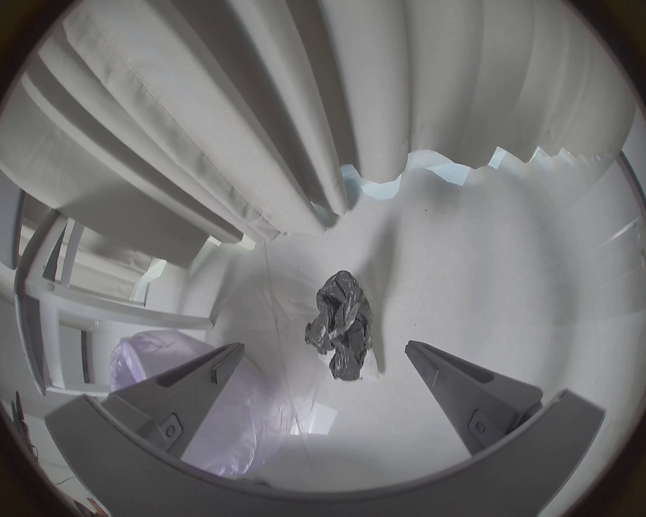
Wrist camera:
Depth of point (402, 208) from the viewer?
Answer:
I'd estimate 34.8 centimetres.
Depth of point (411, 247) from the viewer?
Answer:
I'd estimate 31.9 centimetres.
Depth of point (331, 313) from the viewer?
Answer:
I'd estimate 17.7 centimetres.
Depth of point (273, 313) from the viewer?
Answer:
I'd estimate 35.9 centimetres.
Depth of point (212, 162) from the viewer?
Answer:
I'd estimate 17.0 centimetres.
Depth of point (377, 140) from the viewer?
Answer:
I'd estimate 24.1 centimetres.
